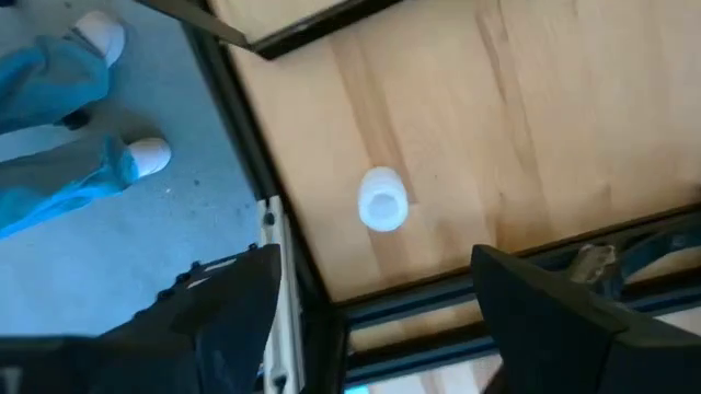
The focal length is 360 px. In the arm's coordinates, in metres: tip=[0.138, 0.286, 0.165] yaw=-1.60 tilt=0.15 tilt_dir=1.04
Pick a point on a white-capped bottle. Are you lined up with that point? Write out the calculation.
White-capped bottle: pixel (382, 201)
Going straight down, the gripper lands at: (391, 157)
Offset right in the picture ≈ -0.004 m
Offset up in the picture ≈ -0.017 m
Picture right, in the arm's axes = (cos(yaw), sin(yaw)) = (cos(-1.60), sin(-1.60)) = (-0.029, -1.000)
Picture up, in the arm's axes = (-sin(yaw), cos(yaw)) = (1.000, -0.029)
Move = offset right * picture right + offset up * picture up = -0.004 * (-0.029, -1.000) + (-0.017) * (1.000, -0.029) = (-0.017, 0.004) m
New position = tip + move = (0.138, 0.286) + (-0.017, 0.004) = (0.121, 0.290) m
Length of the move = sqrt((-0.017)^2 + 0.004^2) = 0.017 m
Lined up (within 0.02 m)? 0.017 < 0.02, so yes
